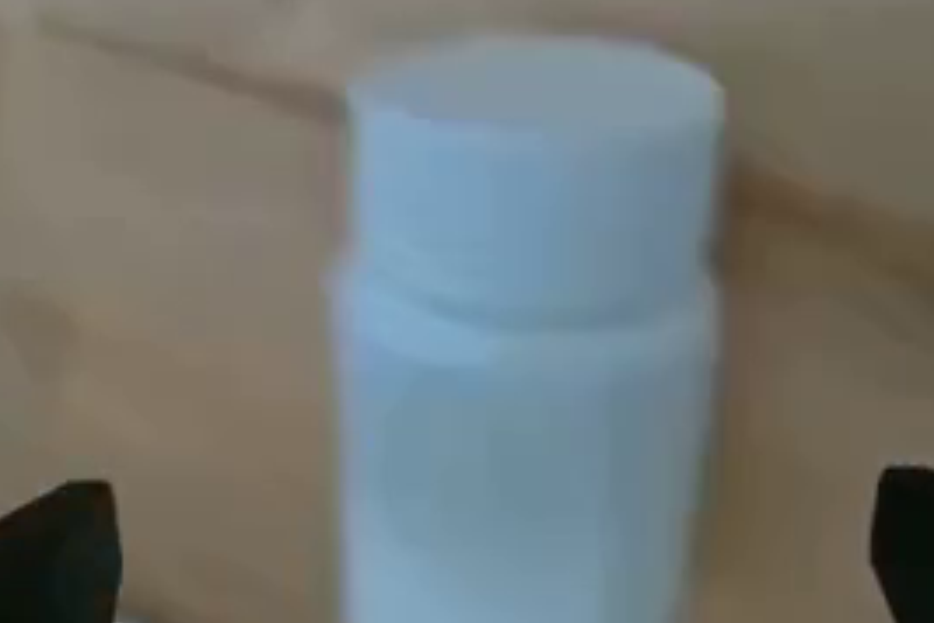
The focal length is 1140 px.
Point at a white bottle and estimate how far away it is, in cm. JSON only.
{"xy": [526, 386], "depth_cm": 9.8}
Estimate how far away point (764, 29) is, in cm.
10.7
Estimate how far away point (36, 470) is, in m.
0.198
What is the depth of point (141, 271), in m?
0.164
